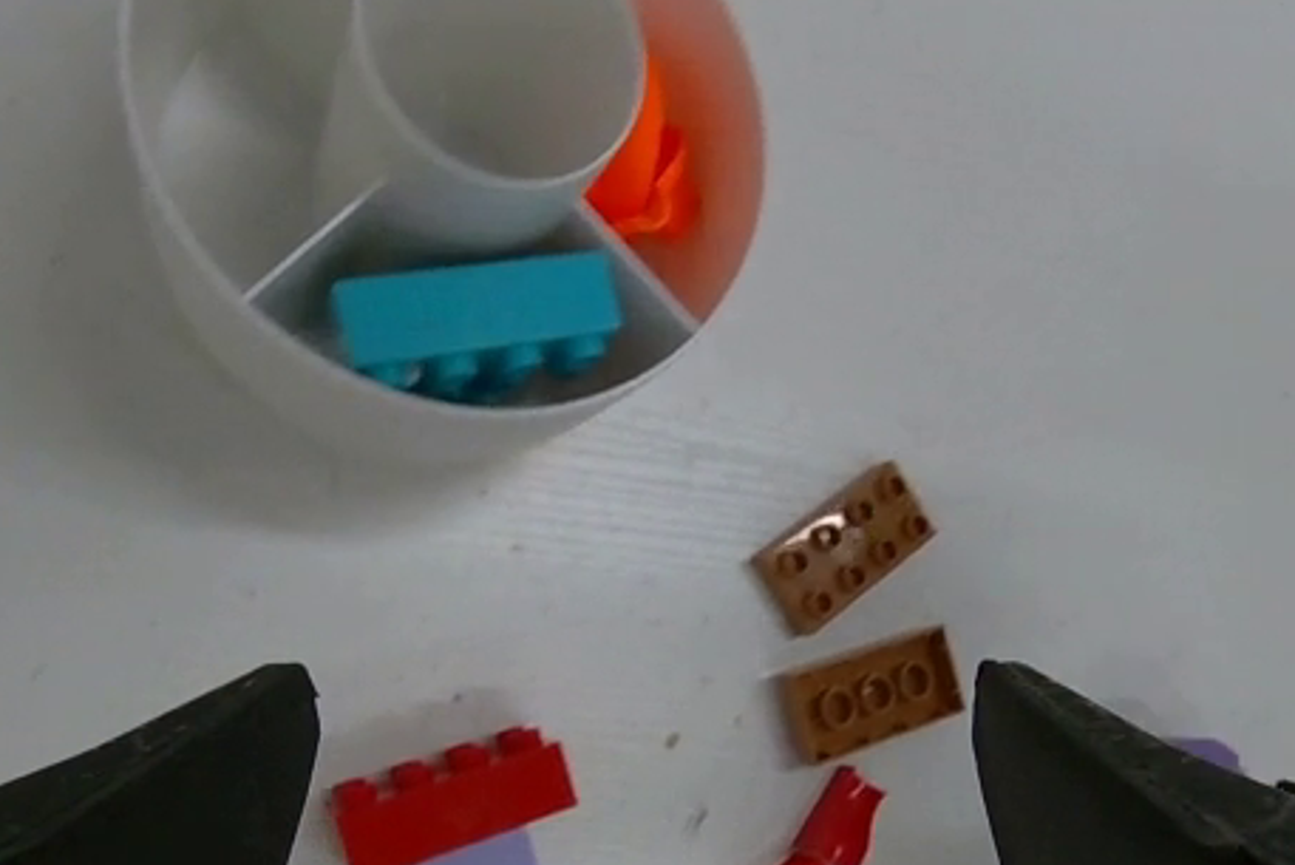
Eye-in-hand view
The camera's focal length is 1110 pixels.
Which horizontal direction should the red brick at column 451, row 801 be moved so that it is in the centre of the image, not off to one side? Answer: right
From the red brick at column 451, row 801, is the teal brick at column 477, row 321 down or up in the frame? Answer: up
